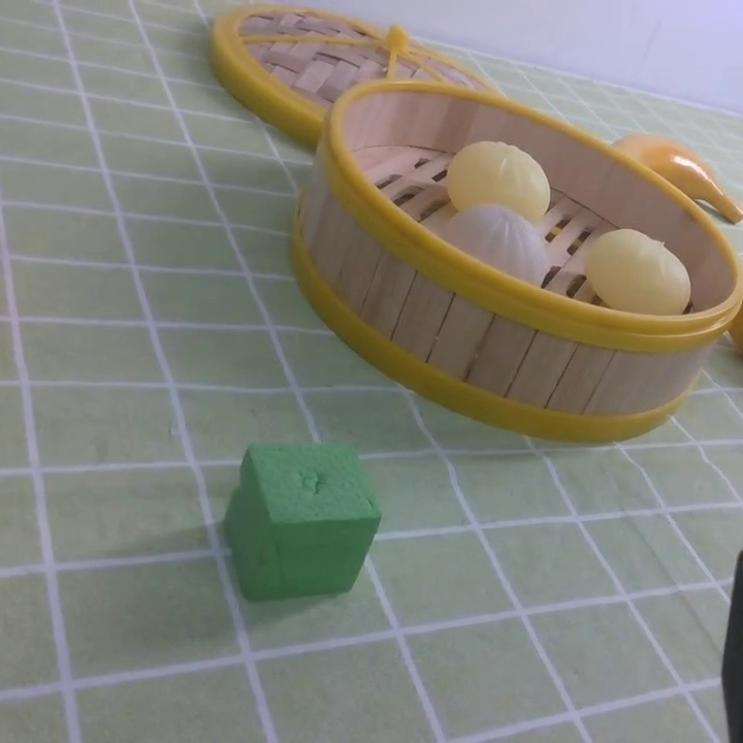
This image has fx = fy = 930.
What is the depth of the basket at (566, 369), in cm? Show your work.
Actual span ≈ 19.3 cm
Edge pixels: (312, 172), (702, 360)
Span in pixels = √((702 − 312)² + (360 − 172)²) = 433 px
Distance from the camera = focal length × actual span / span in pixels = 930 × 19.3 / 433 = 41.5 cm
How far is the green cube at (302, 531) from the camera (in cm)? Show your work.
Actual span ≈ 4.6 cm
Edge pixels: (301, 446), (303, 596)
Span in pixels = √((303 − 301)² + (596 − 446)²) = 150 px
Distance from the camera = focal length × actual span / span in pixels = 930 × 4.6 / 150 = 28.5 cm
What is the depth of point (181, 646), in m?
0.261
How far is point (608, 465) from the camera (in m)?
0.405
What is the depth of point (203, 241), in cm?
42.2
